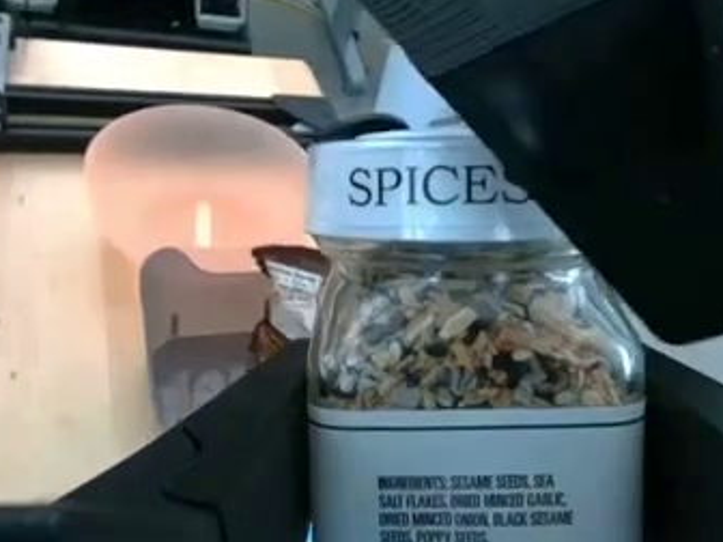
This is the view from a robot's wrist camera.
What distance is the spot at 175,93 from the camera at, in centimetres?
67.6 cm
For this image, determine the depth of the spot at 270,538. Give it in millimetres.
74 mm
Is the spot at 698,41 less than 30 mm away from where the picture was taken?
no
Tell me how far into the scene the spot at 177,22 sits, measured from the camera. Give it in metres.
2.207 m
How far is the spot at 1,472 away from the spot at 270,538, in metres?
0.389 m
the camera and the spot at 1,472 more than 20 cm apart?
yes
